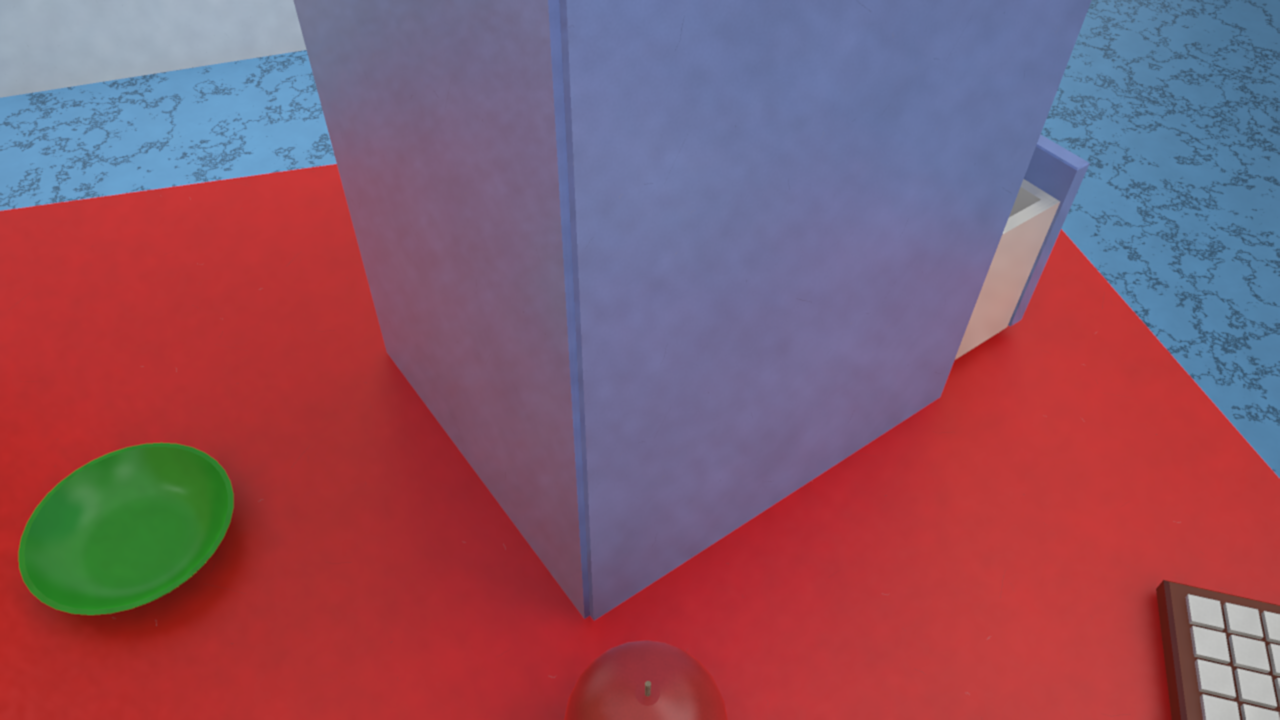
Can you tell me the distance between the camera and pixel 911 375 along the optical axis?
0.57 meters

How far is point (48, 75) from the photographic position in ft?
8.19

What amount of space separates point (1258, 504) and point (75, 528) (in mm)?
691

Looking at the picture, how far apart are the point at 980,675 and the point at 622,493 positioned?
21.8cm

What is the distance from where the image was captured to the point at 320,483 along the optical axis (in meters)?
0.57

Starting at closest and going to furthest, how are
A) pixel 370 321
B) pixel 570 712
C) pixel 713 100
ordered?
1. pixel 713 100
2. pixel 570 712
3. pixel 370 321

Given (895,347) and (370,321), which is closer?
(895,347)

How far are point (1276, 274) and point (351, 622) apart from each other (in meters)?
2.25

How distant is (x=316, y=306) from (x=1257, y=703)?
60.8 cm

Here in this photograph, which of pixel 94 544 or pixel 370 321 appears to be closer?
pixel 94 544

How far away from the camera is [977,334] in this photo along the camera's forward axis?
2.079 ft

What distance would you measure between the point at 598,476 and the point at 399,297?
0.634ft

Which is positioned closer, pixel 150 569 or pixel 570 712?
pixel 570 712

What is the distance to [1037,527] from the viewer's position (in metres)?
0.56

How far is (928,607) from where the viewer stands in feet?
1.71

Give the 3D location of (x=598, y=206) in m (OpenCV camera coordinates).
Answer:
(-0.014, -0.050, 0.313)

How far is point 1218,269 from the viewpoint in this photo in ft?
6.92

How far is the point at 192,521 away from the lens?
548 mm

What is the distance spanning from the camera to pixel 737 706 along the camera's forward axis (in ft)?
1.59

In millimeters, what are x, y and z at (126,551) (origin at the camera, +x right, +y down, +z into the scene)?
(-288, 107, 534)

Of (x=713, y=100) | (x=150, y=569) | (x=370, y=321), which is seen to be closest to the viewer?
(x=713, y=100)

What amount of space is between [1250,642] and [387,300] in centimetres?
50.9

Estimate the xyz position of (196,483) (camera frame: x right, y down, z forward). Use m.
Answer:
(-0.260, 0.072, 0.559)
